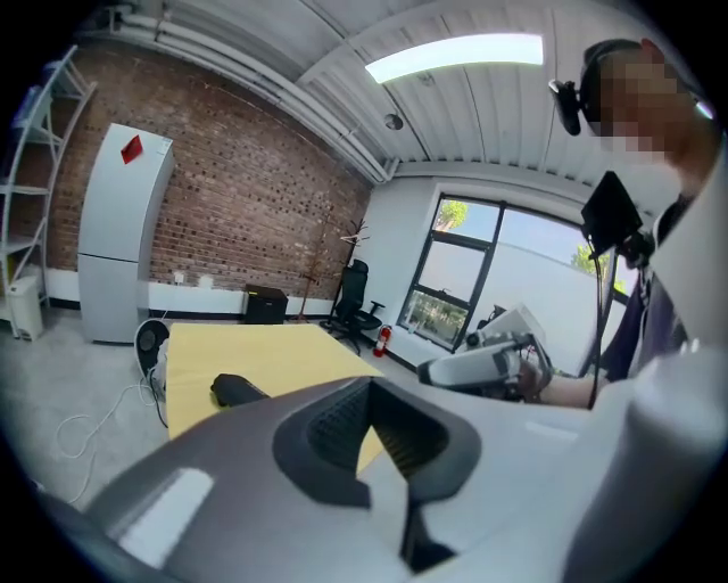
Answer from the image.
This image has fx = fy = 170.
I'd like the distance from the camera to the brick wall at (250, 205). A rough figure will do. 5 feet.
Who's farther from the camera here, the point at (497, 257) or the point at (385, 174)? The point at (385, 174).
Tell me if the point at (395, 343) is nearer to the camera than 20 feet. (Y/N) Y.
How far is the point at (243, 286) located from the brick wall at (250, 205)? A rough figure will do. 3 feet.
